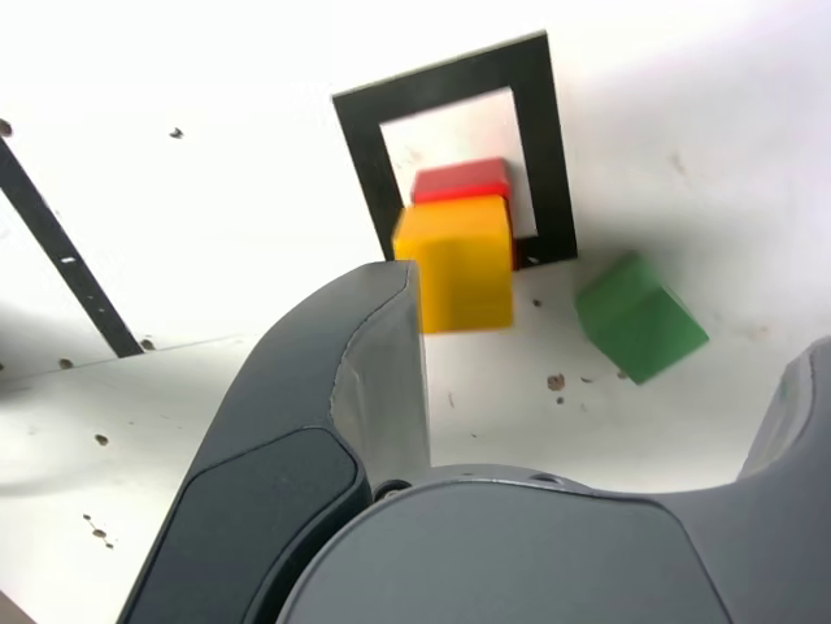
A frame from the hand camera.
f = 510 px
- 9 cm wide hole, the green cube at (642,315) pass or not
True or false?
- True
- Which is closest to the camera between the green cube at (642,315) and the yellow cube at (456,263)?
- The yellow cube
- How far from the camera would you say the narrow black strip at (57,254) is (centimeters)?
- 28.8 cm
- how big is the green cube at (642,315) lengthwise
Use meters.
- 0.056 m
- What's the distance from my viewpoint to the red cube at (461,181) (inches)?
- 8.5 in
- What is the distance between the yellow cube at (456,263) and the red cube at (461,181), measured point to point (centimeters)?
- 5.3 cm
